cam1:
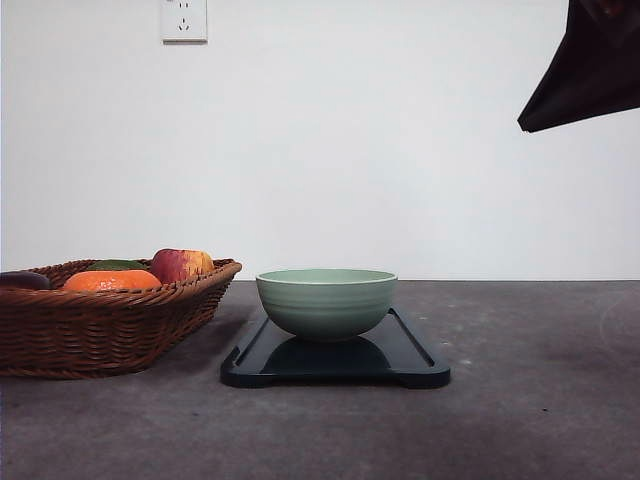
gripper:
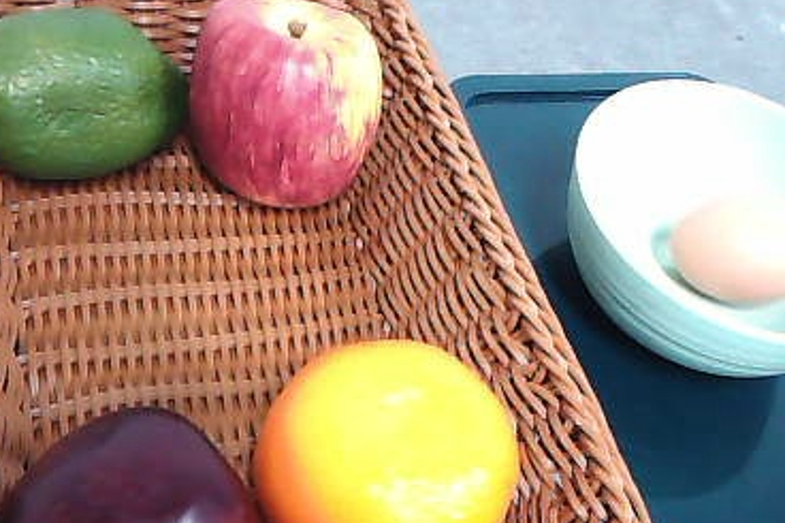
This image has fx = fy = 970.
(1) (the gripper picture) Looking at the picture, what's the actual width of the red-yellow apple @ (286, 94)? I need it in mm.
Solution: 67 millimetres
